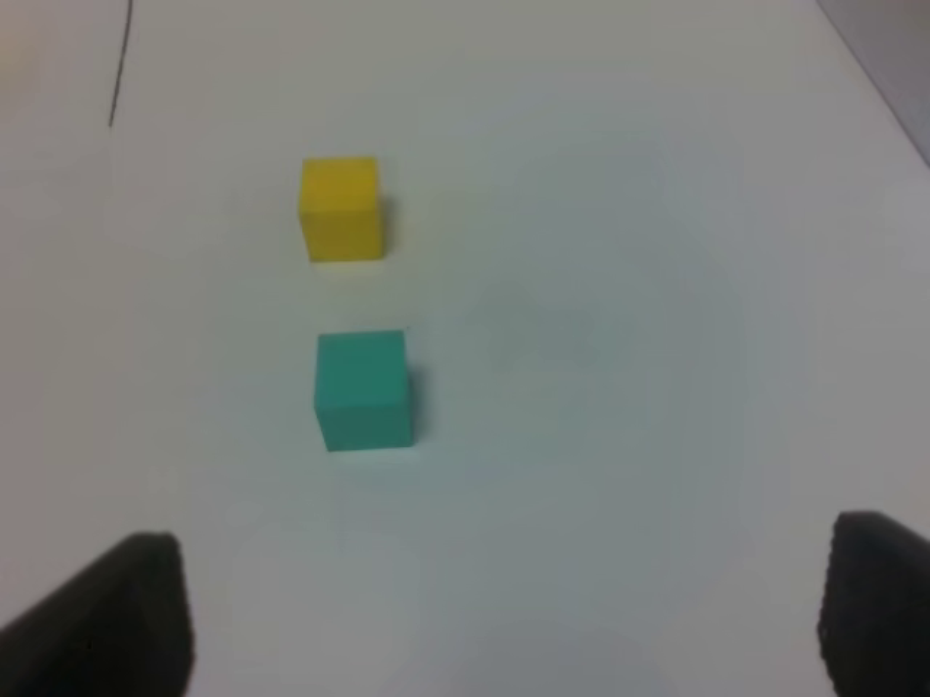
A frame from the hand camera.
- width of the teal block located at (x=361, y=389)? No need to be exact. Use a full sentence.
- The breadth of the teal block located at (x=361, y=389) is about 4 cm.
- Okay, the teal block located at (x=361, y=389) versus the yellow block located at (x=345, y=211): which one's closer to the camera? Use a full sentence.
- For the teal block located at (x=361, y=389) versus the yellow block located at (x=345, y=211), closer to the camera is the teal block.
